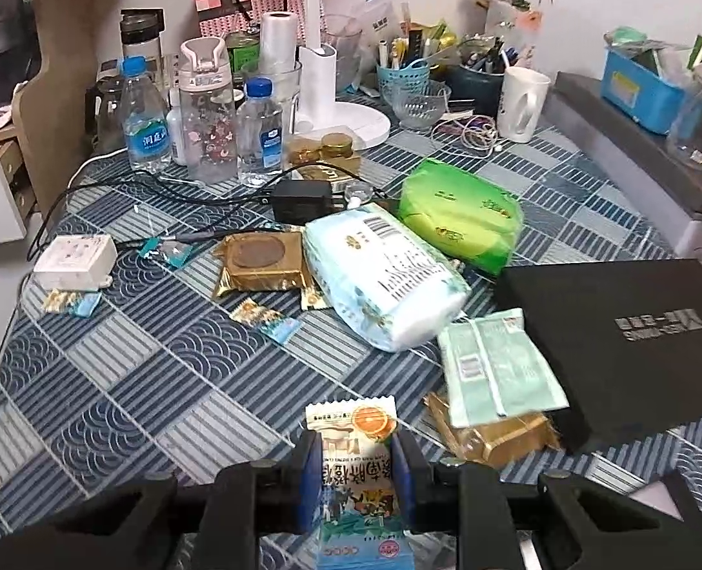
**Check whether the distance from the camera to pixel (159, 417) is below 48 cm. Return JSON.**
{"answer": true}

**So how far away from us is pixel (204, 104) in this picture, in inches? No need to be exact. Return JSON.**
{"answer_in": 22}

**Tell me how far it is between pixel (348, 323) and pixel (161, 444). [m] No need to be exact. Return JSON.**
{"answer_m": 0.19}

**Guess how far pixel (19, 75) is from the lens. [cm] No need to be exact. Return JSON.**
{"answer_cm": 60}

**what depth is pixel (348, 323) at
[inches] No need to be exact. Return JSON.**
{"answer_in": 17}

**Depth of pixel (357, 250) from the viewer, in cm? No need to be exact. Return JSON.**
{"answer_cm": 45}

